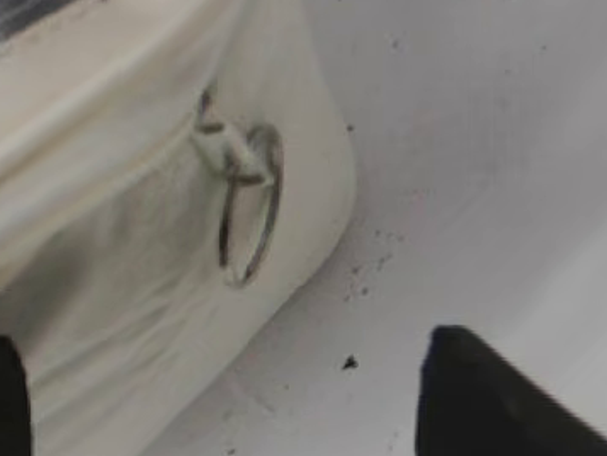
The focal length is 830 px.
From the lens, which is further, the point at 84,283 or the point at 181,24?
the point at 84,283

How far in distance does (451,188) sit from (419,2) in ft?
0.187

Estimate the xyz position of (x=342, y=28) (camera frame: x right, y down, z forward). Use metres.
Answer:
(0.011, -0.057, 0.242)

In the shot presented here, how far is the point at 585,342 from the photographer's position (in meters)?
0.201

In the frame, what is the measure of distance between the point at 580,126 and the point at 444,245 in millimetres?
46

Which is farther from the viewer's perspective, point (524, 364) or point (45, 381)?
point (524, 364)

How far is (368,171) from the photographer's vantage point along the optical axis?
22.6 cm

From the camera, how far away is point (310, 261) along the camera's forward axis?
0.202 m

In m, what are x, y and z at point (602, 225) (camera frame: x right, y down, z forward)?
(0.072, -0.001, 0.209)

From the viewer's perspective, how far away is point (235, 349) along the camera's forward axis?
199mm

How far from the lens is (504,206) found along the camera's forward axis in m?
0.215

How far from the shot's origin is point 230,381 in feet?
0.698

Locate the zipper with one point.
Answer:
[233,153]

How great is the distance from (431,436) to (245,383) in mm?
101

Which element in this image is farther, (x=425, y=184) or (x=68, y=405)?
(x=425, y=184)

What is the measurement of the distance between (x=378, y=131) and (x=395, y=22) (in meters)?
0.034

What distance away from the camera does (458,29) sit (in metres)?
0.234

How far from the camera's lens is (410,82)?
9.12 inches
